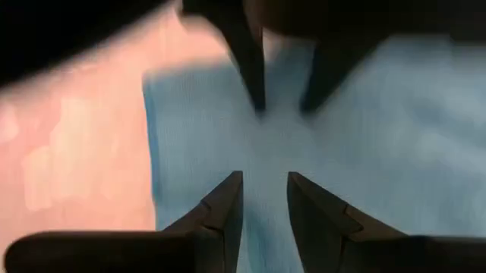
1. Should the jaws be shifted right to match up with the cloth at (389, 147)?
yes
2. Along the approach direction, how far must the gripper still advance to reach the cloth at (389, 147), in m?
about 0.035 metres
